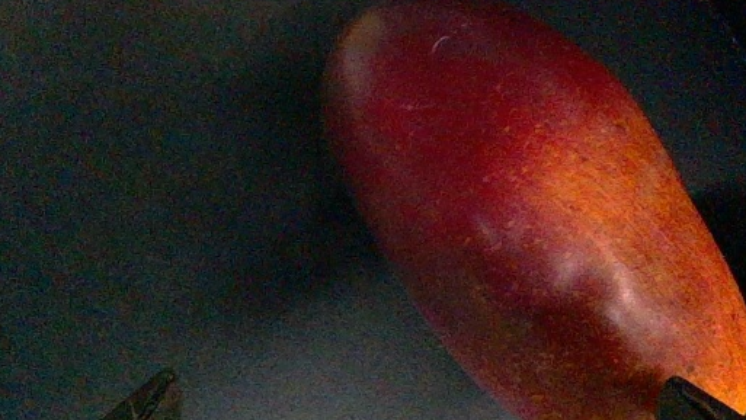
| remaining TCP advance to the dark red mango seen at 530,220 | 1.4 cm |
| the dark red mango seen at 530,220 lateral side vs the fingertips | Right |
